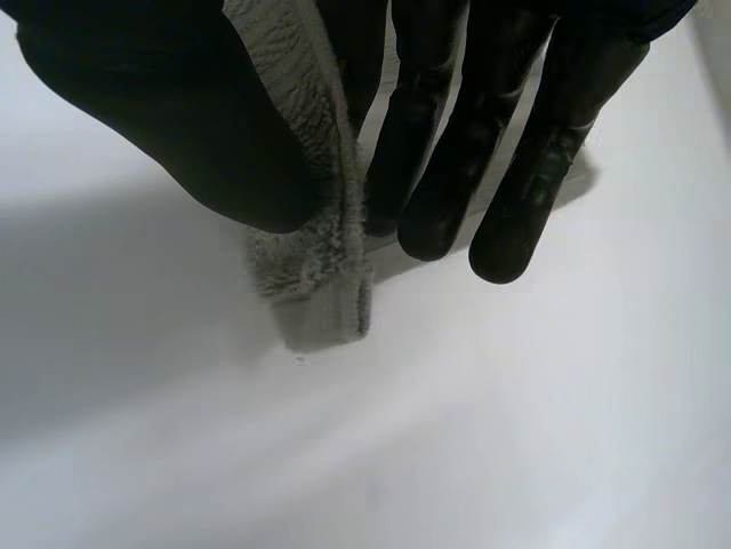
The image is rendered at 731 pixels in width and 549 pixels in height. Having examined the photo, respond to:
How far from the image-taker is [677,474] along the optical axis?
1.112ft

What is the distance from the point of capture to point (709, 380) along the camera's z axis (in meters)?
0.390

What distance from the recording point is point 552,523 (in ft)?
0.897

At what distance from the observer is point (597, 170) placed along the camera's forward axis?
1.238 feet

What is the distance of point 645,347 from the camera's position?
35.6cm

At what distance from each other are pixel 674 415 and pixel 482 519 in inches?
8.27

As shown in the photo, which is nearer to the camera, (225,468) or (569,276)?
(225,468)

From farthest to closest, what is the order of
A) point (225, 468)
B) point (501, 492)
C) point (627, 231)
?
point (627, 231) > point (501, 492) > point (225, 468)

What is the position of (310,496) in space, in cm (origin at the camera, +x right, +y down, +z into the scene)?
(-2.4, 10.5, 20.8)

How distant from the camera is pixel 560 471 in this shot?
0.283m

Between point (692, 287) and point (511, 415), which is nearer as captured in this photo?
point (511, 415)

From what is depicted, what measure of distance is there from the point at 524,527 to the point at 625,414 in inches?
4.88

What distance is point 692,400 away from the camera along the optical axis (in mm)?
371

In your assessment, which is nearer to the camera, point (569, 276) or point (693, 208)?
point (569, 276)

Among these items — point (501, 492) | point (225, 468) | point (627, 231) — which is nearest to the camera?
point (225, 468)

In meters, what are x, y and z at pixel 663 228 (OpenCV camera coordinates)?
(0.277, -0.039, 0.409)

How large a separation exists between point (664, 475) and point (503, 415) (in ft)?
0.536

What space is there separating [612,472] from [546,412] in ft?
0.237

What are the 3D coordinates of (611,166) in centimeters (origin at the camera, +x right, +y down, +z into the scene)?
(21.9, -9.1, 39.0)

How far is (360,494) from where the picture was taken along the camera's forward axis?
21.9 cm

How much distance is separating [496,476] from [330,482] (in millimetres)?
105

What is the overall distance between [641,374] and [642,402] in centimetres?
2.1

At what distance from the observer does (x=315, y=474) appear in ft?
0.704
